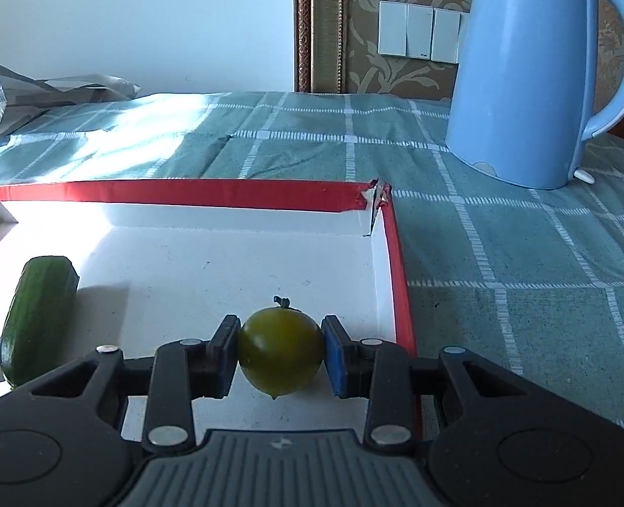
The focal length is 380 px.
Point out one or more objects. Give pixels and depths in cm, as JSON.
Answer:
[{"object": "round green fruit", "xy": [281, 350], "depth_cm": 11.9}, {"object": "blue kettle", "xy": [538, 63], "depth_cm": 26.1}, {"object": "red-rimmed white tray", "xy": [182, 193], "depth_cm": 23.0}]

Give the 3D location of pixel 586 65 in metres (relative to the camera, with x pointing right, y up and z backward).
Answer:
(0.257, 0.165, -0.248)

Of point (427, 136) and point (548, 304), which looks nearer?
point (548, 304)

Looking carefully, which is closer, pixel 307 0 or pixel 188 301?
pixel 188 301

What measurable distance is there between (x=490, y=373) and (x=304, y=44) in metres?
0.564

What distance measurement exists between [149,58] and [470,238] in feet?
2.117

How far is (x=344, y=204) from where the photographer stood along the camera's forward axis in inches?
8.99

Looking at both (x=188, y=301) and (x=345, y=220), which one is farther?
(x=345, y=220)

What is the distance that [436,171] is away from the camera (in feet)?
1.078

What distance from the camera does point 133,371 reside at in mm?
85

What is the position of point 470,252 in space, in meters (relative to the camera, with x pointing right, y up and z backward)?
(0.105, -0.001, -0.237)

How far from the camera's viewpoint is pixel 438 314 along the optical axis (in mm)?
194

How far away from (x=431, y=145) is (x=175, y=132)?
0.914 ft

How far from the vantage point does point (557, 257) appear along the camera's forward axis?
235 mm

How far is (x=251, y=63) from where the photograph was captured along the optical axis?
58.5 cm

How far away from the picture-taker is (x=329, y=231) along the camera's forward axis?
0.766 ft

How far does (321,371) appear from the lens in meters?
0.162

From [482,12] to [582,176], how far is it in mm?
188
